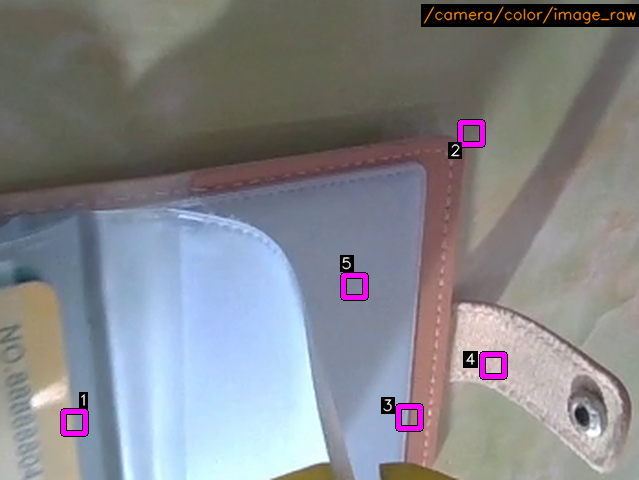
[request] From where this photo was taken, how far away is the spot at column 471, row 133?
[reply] 0.154 meters
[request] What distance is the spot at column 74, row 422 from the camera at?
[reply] 0.108 meters
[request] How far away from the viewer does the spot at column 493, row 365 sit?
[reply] 0.166 meters
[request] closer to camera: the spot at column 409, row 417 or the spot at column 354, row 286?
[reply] the spot at column 354, row 286
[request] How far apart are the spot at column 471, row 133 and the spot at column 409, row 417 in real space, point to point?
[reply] 0.063 meters
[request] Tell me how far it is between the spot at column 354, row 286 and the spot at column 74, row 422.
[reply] 0.052 meters
